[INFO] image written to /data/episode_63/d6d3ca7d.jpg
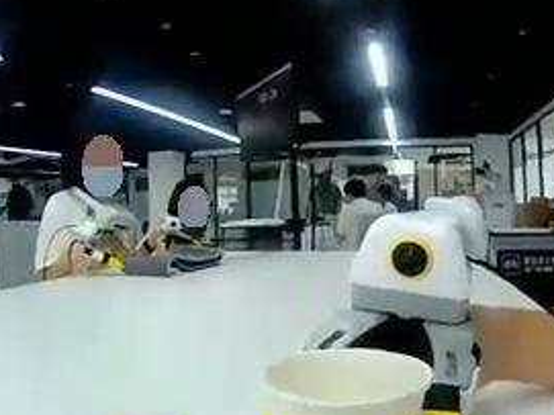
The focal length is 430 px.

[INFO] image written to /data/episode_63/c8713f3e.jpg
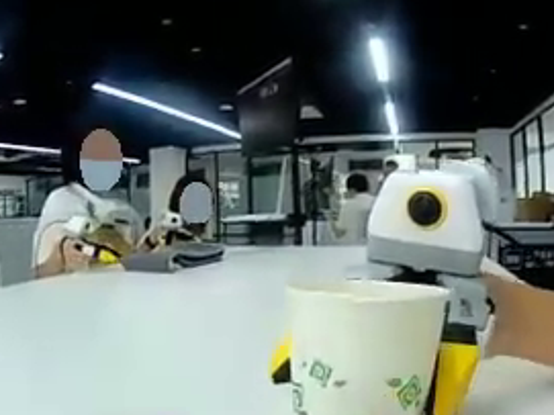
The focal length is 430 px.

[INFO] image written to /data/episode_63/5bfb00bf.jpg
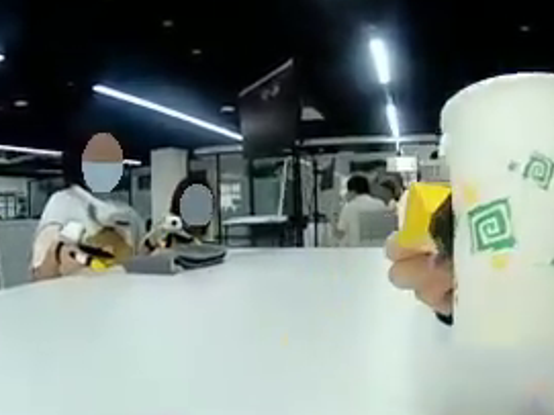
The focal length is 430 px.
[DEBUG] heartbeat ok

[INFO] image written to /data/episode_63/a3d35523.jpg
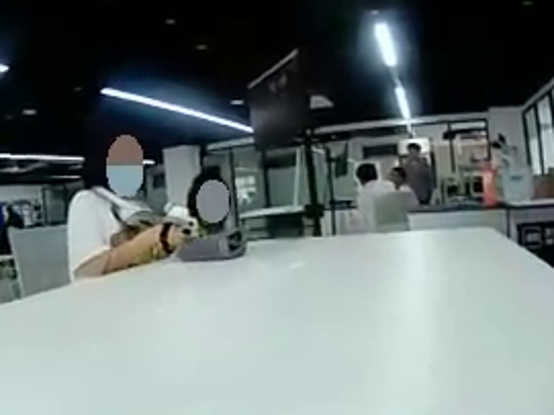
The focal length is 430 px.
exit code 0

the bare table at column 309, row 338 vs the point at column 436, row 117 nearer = The bare table at column 309, row 338.
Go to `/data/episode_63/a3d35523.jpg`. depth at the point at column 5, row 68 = 3739 mm.
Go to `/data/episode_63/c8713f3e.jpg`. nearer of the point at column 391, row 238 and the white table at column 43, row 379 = The point at column 391, row 238.
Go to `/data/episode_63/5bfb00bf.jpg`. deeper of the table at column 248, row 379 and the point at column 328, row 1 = The point at column 328, row 1.
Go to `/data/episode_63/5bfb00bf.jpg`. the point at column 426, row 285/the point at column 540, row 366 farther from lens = The point at column 540, row 366.
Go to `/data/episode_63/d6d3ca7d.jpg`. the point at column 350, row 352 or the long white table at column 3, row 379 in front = The point at column 350, row 352.
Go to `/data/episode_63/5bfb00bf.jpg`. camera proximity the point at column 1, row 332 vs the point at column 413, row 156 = The point at column 1, row 332.
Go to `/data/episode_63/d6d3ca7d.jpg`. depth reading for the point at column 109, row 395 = 367 mm.
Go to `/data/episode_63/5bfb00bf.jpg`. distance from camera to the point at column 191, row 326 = 627 mm.
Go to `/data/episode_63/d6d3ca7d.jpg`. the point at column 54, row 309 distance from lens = 729 mm.
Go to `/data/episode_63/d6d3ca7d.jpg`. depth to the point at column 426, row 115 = 5737 mm.
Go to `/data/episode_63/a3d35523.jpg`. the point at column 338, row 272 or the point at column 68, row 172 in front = The point at column 338, row 272.
